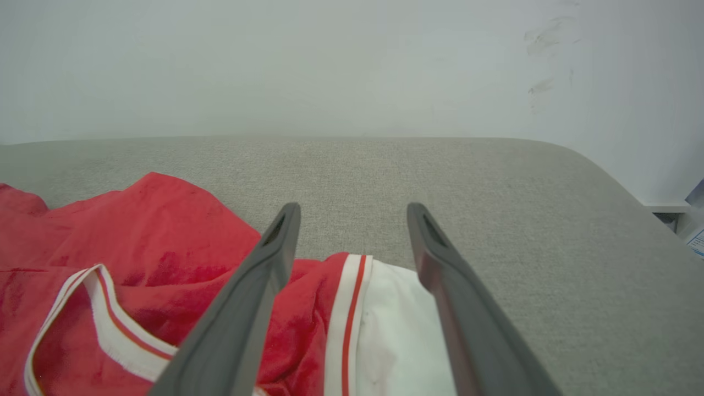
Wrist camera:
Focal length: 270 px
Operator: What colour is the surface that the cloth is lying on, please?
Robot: Grey
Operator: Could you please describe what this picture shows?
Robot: A gripper with two grey fingers is positioned over a crumpled red and white fabric item with striped trim, lying on a grey surface in front of a pale wall.
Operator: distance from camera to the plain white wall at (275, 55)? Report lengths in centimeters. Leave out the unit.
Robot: 50.6
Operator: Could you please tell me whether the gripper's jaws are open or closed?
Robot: Open
